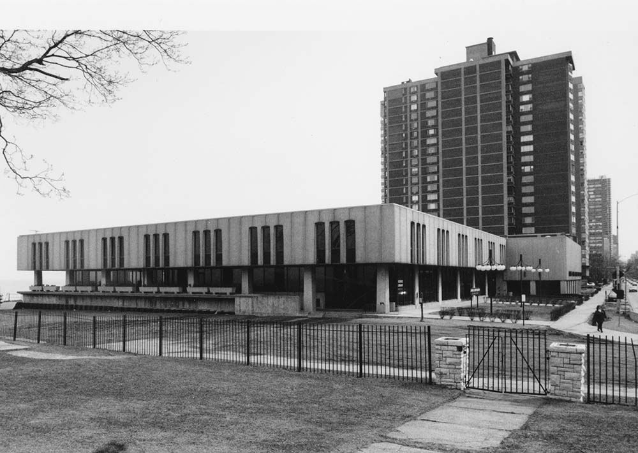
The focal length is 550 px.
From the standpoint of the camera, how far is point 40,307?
61656 mm

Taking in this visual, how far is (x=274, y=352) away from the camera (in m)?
20.6

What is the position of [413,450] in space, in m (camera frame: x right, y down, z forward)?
(1.34, 3.18, 7.84)

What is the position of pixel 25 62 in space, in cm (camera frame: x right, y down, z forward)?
(-823, -461, 1546)

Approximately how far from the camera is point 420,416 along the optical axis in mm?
10109

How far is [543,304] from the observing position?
55.2 metres

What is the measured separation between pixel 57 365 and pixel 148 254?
41990mm

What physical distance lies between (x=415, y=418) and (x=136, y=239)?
51553 mm

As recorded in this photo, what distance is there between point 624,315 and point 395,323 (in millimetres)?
22162

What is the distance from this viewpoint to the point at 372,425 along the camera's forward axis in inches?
365

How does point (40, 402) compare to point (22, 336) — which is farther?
point (22, 336)

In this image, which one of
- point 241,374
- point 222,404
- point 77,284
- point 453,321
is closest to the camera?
point 222,404

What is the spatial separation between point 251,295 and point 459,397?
1346 inches

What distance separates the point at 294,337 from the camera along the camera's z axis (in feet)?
78.4

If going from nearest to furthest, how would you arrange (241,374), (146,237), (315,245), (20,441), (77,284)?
(20,441)
(241,374)
(315,245)
(146,237)
(77,284)

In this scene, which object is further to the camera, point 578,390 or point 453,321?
point 453,321

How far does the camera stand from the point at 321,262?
44.4m

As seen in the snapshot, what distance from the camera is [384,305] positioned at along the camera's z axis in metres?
43.6

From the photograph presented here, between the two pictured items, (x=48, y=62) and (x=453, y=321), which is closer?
(x=48, y=62)

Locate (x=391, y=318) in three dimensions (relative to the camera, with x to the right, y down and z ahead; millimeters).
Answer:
(5188, 6559, 39438)

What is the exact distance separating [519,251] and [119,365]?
224ft

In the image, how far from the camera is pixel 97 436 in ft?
27.2

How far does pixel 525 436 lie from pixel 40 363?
44.5 ft
